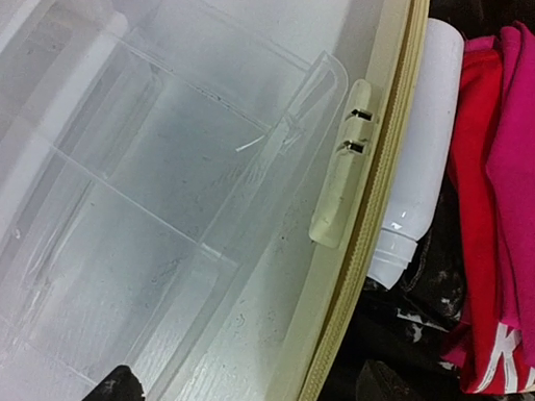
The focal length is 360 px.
(1) To slide the white bottle at (421, 167) toward the centre of the photo, which side of it should you push on, right or left?
Solution: right
(2) Suppose someone pokes the white bottle at (421, 167) so it slides right in the picture; does it go away from the centre or toward the centre of the frame?
Solution: away from the centre
